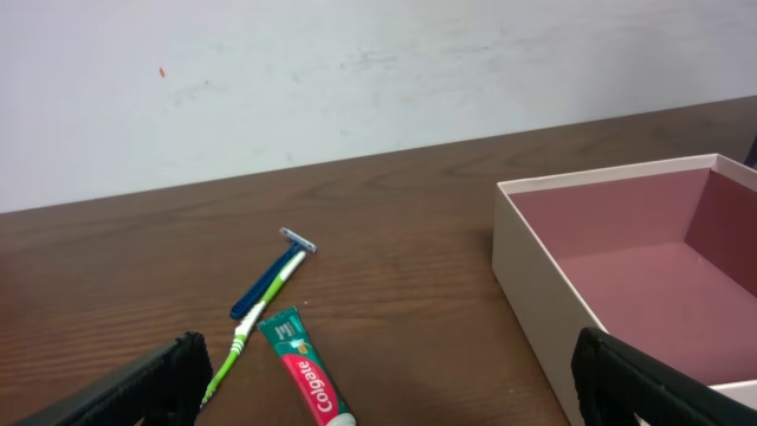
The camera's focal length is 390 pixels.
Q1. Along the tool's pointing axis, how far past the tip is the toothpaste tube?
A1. 16.9 cm

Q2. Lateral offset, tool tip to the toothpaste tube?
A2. left 8.1 cm

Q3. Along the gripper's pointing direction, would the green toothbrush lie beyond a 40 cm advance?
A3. no

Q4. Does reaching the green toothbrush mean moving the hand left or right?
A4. left

